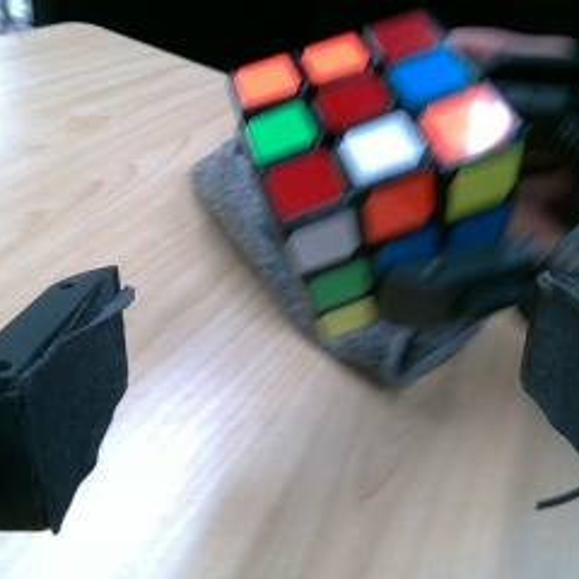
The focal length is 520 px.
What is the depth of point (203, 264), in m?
0.29
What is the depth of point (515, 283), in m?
0.15
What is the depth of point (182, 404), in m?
0.22
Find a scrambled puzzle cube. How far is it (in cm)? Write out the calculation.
Pixel: (384, 129)
Edge pixels: (269, 209), (515, 114)
Apparent span = √((515 − 269)² + (209 − 114)²) = 264 px
Actual span ≈ 7.1 cm
Distance = focal length × actual span ÷ apparent span = 520 × 7.1 ÷ 264 = 14.0 cm
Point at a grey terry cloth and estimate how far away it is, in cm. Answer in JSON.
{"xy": [392, 353], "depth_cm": 24.4}
